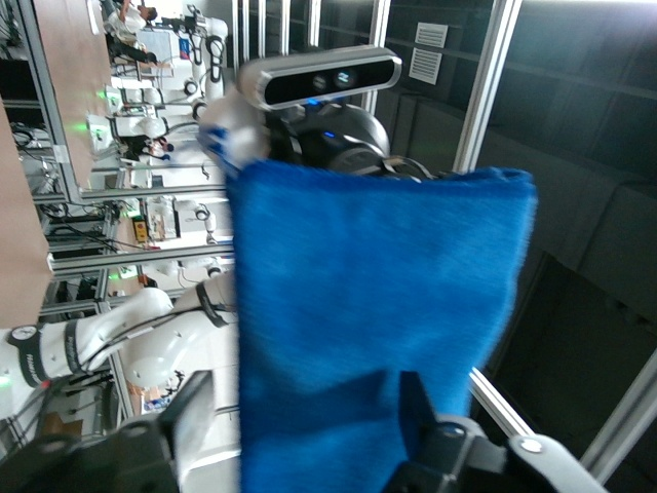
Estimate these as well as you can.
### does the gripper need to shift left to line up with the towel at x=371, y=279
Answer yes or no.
No.

